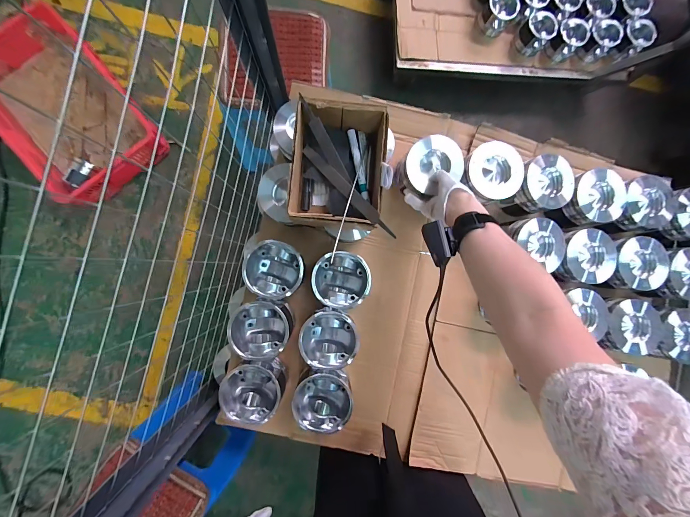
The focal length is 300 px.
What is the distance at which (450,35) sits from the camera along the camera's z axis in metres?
1.155

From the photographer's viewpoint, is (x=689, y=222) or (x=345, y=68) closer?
(x=689, y=222)

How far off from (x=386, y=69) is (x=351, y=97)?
78.9cm

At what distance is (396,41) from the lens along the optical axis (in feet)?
3.695

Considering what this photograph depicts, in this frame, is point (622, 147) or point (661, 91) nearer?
point (661, 91)

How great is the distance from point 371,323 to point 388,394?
160 millimetres

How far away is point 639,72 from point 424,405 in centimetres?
158.5

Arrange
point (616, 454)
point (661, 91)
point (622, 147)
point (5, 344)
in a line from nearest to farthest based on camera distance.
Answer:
point (616, 454) → point (5, 344) → point (661, 91) → point (622, 147)

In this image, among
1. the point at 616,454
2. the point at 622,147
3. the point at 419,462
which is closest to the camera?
the point at 616,454

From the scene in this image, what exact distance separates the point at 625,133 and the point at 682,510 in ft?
6.346

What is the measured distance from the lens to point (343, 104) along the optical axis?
1.582 ft

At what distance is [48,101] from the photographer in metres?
1.205

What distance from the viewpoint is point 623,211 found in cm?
63.3

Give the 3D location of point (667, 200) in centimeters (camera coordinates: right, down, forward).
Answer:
(68.1, -12.4, 62.8)

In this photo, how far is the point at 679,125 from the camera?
1282 millimetres

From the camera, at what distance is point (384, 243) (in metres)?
0.677

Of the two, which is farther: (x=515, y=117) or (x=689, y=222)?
(x=515, y=117)

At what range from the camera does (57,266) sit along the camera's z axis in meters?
1.116

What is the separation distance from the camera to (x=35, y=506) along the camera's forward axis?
1.167 meters

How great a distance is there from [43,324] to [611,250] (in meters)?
1.871

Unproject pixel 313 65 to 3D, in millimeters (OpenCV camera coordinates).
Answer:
(-87, -529, 811)

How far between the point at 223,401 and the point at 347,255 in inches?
14.21

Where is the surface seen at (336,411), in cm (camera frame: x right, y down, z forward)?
(-1.8, 30.5, 59.2)
